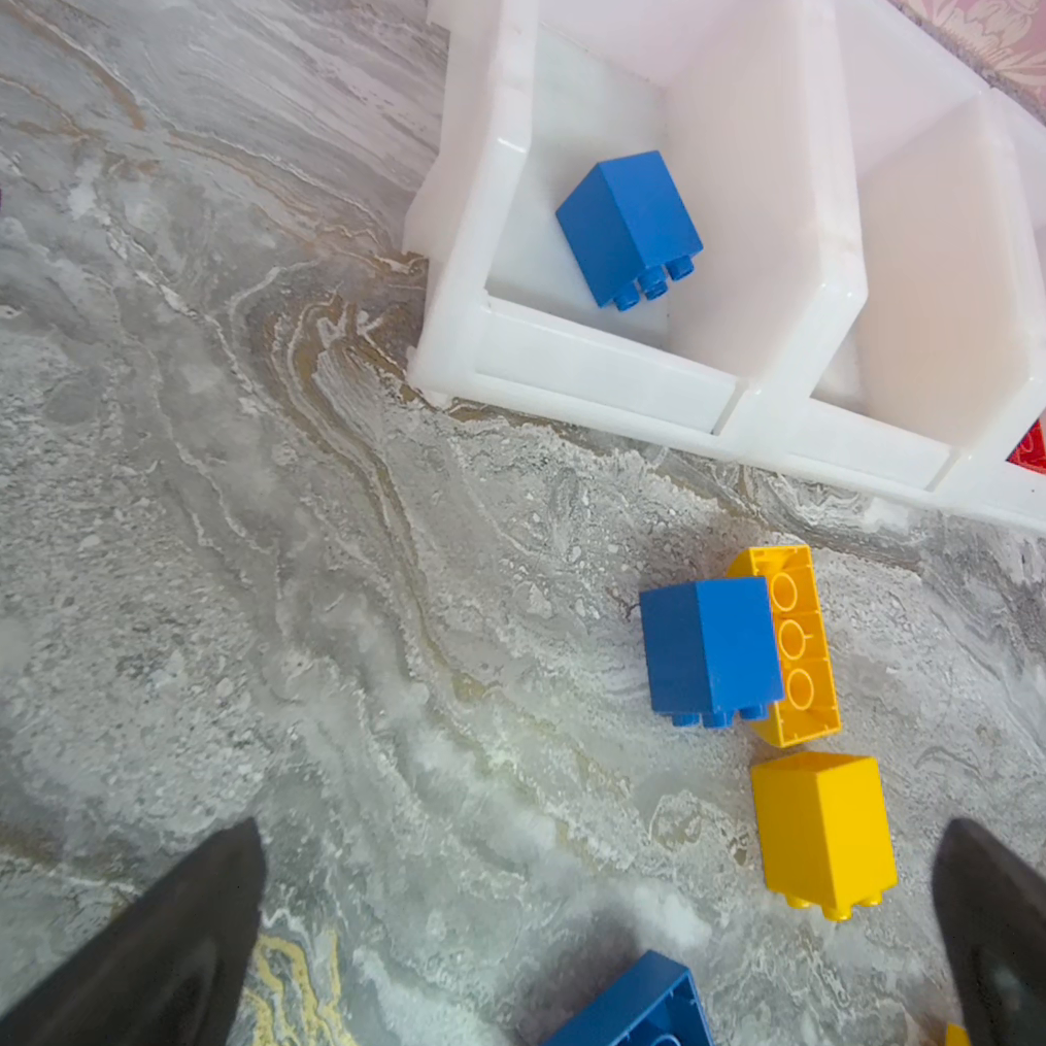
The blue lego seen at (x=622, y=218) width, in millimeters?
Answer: roughly 43mm
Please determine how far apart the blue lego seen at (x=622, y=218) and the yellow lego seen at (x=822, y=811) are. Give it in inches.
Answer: roughly 7.7in
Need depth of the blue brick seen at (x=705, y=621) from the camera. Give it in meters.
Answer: roughly 0.219m
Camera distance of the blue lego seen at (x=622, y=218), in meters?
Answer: roughly 0.238m
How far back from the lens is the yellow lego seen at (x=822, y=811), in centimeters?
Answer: roughly 22.7cm
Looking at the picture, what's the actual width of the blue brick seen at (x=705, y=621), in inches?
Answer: roughly 1.7in
